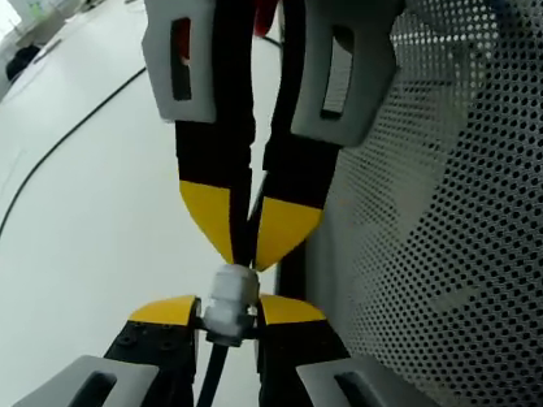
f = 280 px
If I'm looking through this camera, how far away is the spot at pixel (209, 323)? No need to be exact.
9 centimetres.
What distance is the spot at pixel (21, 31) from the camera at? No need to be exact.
Its depth is about 149 centimetres.
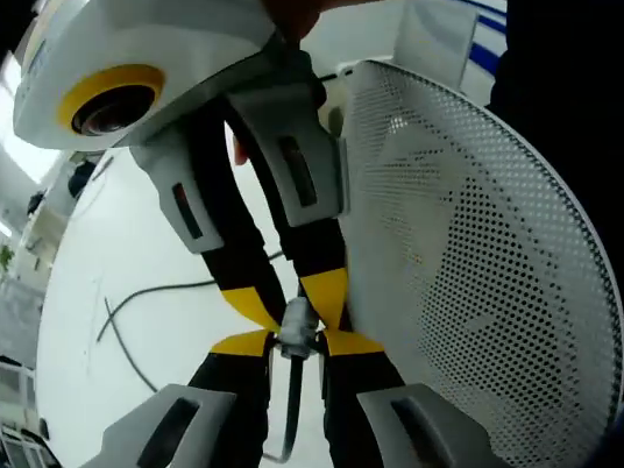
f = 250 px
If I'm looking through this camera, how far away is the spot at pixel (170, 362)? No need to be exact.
30 centimetres.
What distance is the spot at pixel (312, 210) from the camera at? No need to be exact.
Its depth is about 8 centimetres.
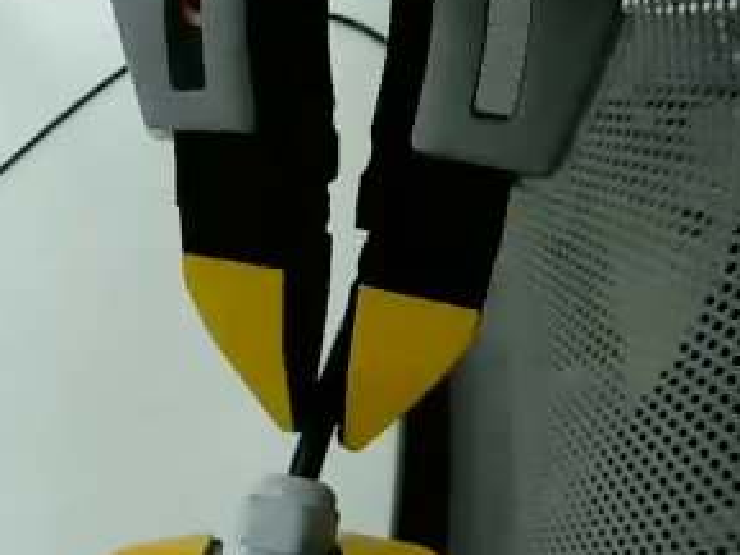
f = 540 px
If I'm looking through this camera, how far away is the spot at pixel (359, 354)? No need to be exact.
9 centimetres.
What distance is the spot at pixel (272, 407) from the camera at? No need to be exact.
Its depth is about 10 centimetres.
